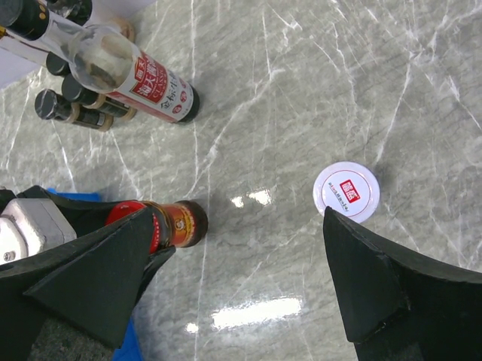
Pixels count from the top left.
gripper has to go right for the white-lidded jar at [347, 187]? Write 1 for yes and 0 for no.
Answer: 1
The white-lidded jar at [347, 187]: how far in front of the fingers, along the direction the hand points?
Answer: 9.3 centimeters
